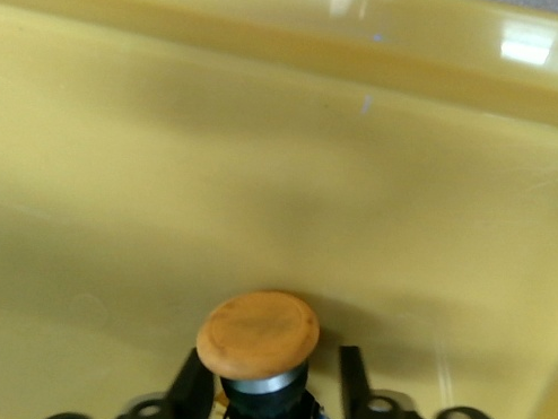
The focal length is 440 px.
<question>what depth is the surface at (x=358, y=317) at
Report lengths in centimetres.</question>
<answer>15.2 cm</answer>
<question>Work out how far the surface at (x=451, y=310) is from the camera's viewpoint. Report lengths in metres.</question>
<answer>0.143 m</answer>
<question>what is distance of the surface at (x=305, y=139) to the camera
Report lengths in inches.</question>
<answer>5.3 in</answer>
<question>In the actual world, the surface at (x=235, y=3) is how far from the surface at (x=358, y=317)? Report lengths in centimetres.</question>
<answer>10.6 cm</answer>
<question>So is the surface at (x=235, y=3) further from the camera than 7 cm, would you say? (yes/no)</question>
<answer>yes</answer>
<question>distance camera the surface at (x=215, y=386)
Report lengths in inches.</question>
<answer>6.5 in</answer>
